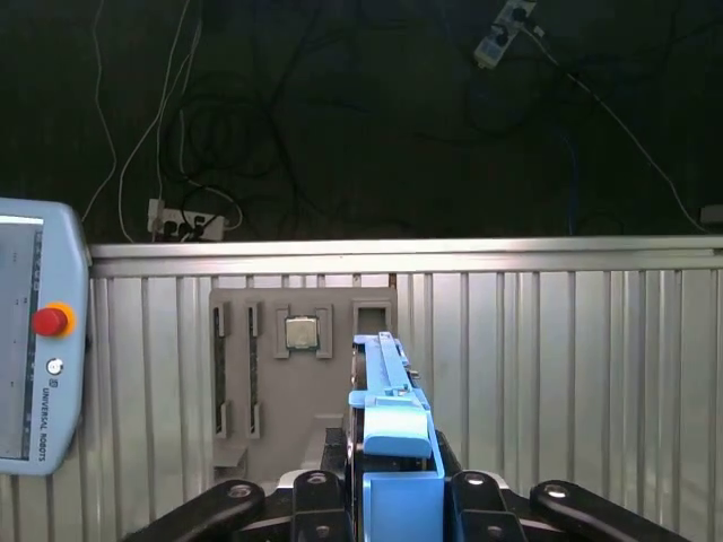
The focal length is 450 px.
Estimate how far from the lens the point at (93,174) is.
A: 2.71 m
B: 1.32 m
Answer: B
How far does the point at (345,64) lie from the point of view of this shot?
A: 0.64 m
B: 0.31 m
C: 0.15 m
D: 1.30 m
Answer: D
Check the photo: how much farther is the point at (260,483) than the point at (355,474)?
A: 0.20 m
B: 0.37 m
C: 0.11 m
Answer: B
